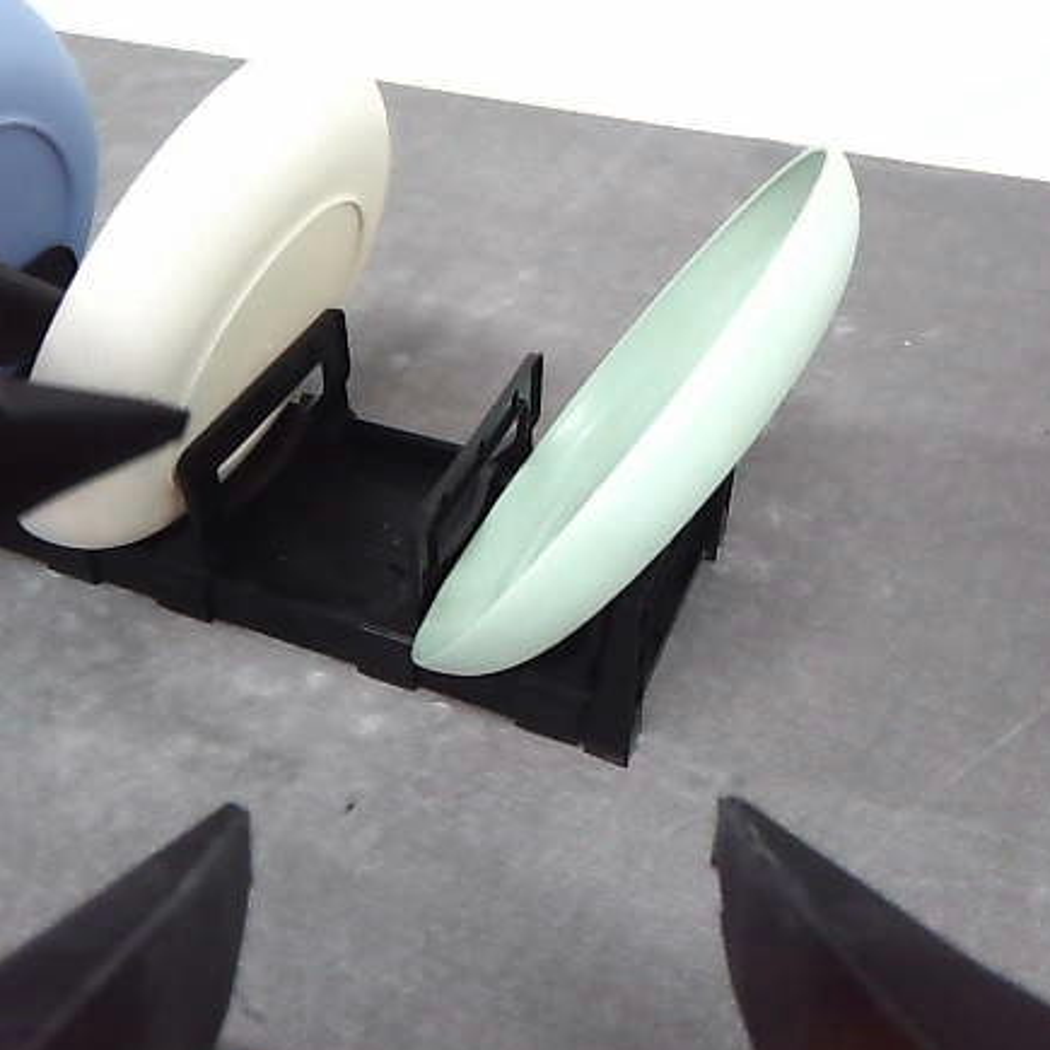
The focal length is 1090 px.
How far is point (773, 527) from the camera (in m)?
0.44
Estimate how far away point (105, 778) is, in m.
0.37
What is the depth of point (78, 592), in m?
0.43
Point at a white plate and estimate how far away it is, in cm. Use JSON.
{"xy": [693, 380], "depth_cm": 25.0}
